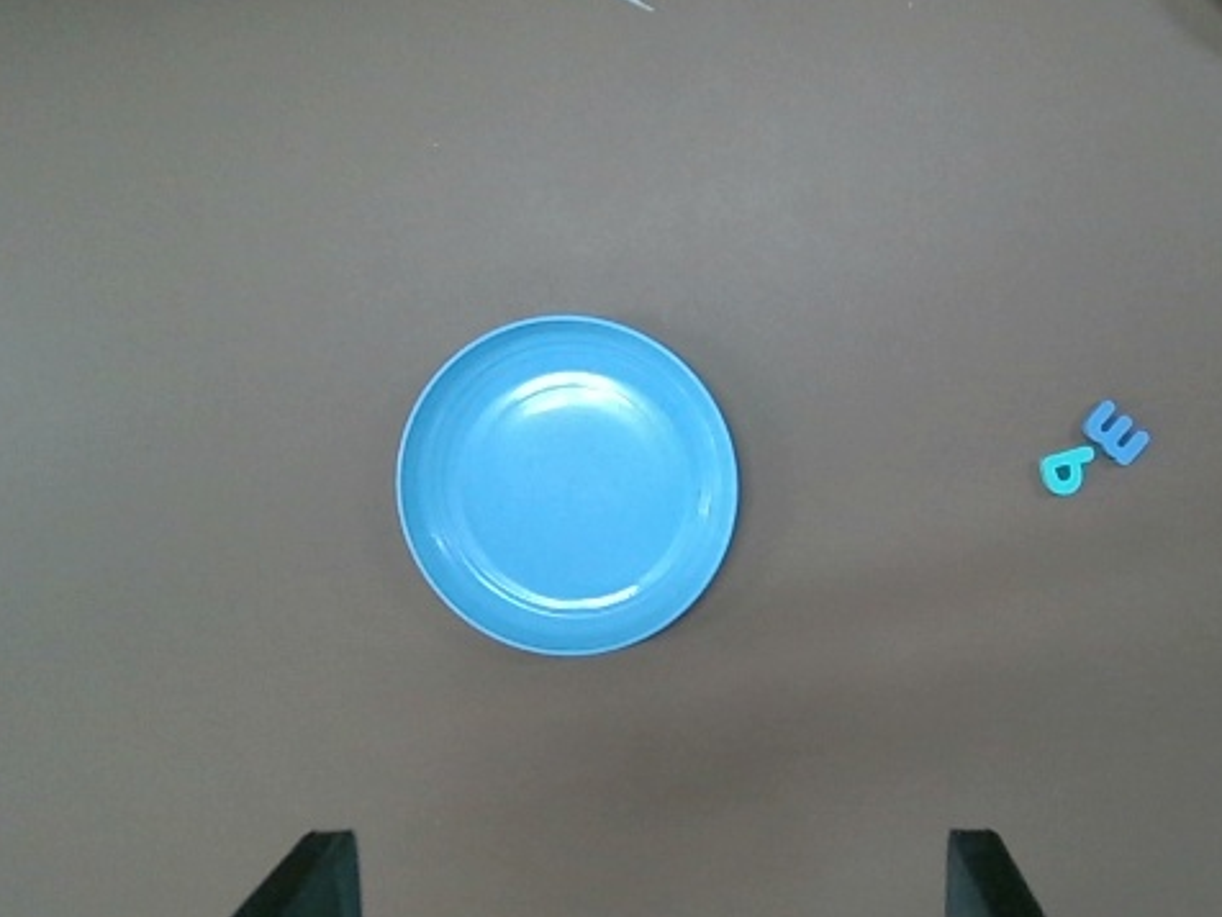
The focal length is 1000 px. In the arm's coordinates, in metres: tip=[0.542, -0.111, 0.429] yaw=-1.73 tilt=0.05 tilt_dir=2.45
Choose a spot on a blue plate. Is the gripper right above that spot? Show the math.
Blue plate: pixel (566, 463)
Where the gripper would land: (719, 490)
Gap right in the image: about -0.092 m
Gap up in the image: about 0.016 m
Image right, in the arm's axes = (cos(yaw), sin(yaw)) = (cos(-1.73), sin(-1.73)) = (-0.159, -0.987)
Image up, in the arm's axes = (-sin(yaw), cos(yaw)) = (0.987, -0.159)
Move = gap right * image right + gap up * image up = -0.092 * (-0.159, -0.987) + 0.016 * (0.987, -0.159) = (0.030, 0.088) m
New position = tip + move = (0.542, -0.111) + (0.030, 0.088) = (0.572, -0.023) m
Distance to move = sqrt(0.030^2 + 0.088^2) = 0.093 m
Lined up (within 0.02 m)? 0.093 >= 0.02, so no
